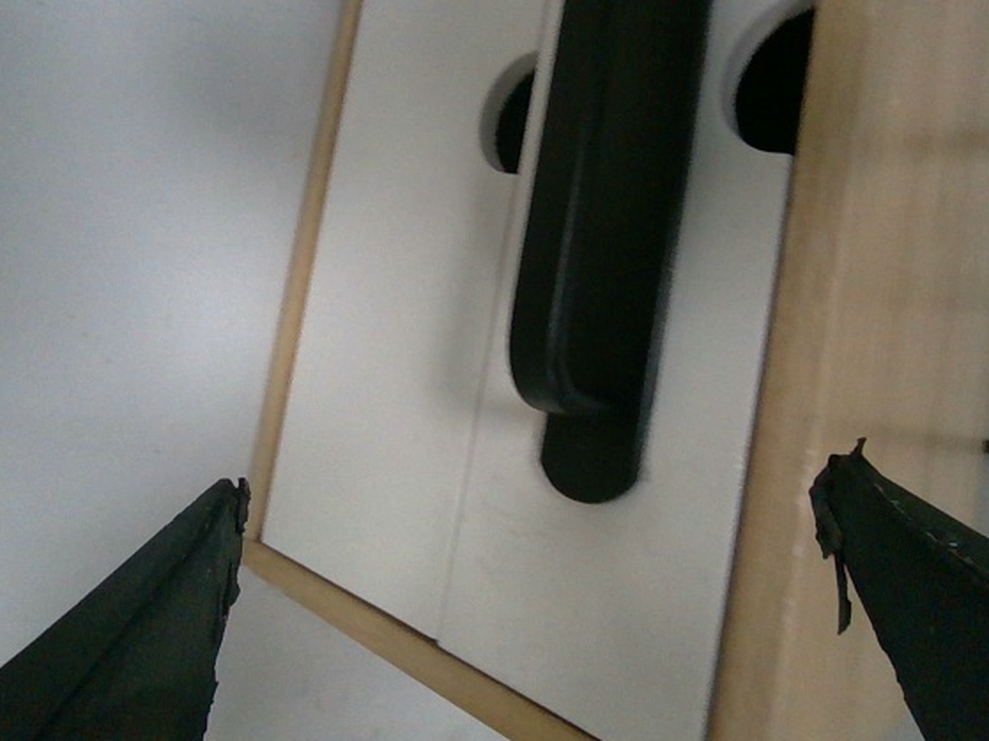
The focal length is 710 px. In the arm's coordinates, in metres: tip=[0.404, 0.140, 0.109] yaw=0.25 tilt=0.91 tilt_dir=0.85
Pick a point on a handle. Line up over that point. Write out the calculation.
Handle: at (609, 183)
Where the gripper would land: (36, 356)
Offset right in the picture ≈ 0.067 m
Offset up in the picture ≈ 0.052 m
Picture right, in the arm's axes = (cos(yaw), sin(yaw)) = (cos(0.25), sin(0.25)) = (0.969, 0.247)
Picture up, in the arm's axes = (-sin(yaw), cos(yaw)) = (-0.247, 0.969)
Move = offset right × picture right + offset up × picture up = 0.067 × (0.969, 0.247) + 0.052 × (-0.247, 0.969) = (0.052, 0.067) m
New position = tip + move = (0.404, 0.140) + (0.052, 0.067) = (0.456, 0.207) m
Length of the move = √(0.052² + 0.067²) = 0.085 m
Lined up to begin with (within 0.02 m)? 0.085 ≥ 0.02, so no
